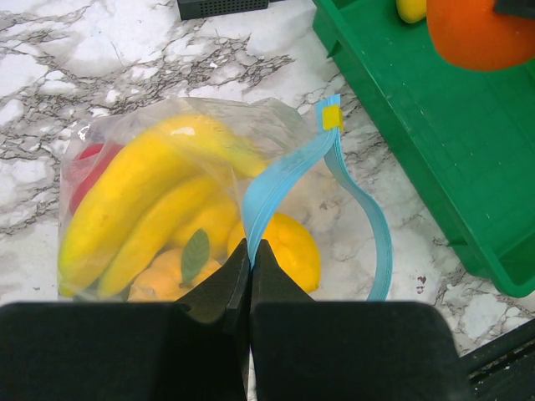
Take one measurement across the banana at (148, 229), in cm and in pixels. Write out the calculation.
Real size ≈ 2.5 cm
Opposite edges: (139, 221), (164, 245)
Apparent size = √((164 - 139)² + (245 - 221)²) = 35 px
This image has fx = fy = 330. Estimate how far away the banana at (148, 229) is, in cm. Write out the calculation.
Depth = focal length · real size / apparent size = 330 · 2.5 / 35 = 23.6 cm
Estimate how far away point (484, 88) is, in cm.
39.6
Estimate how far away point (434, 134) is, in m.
0.38
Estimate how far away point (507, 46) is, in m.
0.17
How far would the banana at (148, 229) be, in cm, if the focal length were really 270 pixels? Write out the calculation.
Depth = focal length · real size / apparent size = 270 · 2.5 / 35 = 19.3 cm
